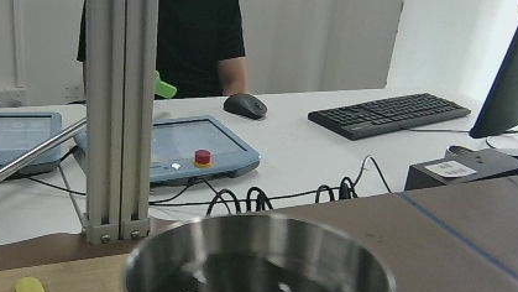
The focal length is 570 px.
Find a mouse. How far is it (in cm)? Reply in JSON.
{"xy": [241, 104], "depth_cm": 131.5}
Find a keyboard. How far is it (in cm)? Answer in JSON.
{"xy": [360, 120], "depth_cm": 130.1}
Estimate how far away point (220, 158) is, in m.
1.013
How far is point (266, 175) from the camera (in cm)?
103.6
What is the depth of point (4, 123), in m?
1.078
